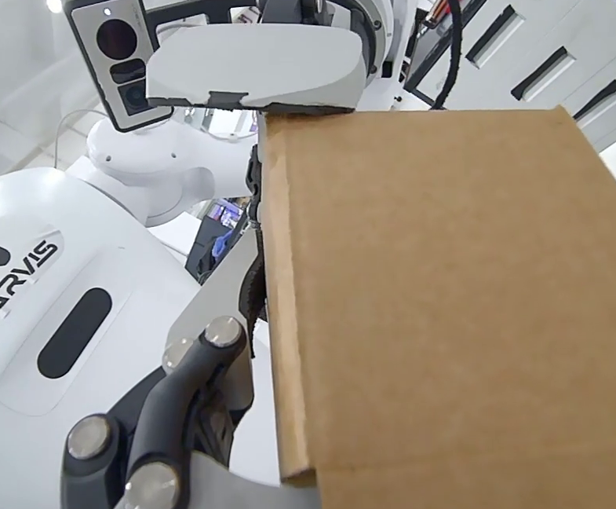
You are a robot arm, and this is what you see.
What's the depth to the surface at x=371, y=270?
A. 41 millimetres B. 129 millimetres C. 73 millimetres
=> C.
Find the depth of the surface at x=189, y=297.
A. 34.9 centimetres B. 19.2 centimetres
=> A.
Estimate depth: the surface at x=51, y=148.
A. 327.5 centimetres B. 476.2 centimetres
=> B.
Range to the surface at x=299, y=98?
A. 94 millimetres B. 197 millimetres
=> A.
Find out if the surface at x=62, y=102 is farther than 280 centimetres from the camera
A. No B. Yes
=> B.
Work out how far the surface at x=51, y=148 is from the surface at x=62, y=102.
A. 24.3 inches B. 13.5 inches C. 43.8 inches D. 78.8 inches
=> A.
